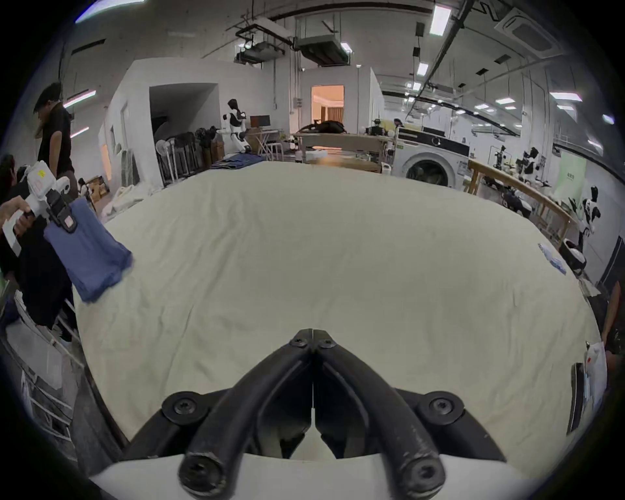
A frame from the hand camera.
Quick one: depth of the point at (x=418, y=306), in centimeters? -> Approx. 21.2 cm.
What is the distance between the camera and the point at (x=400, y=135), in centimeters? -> Approx. 108.5 cm.
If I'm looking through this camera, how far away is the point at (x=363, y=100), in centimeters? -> Approx. 444.1 cm.
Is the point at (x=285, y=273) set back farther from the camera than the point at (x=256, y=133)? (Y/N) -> N.
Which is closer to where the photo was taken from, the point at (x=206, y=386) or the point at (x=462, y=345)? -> The point at (x=206, y=386).
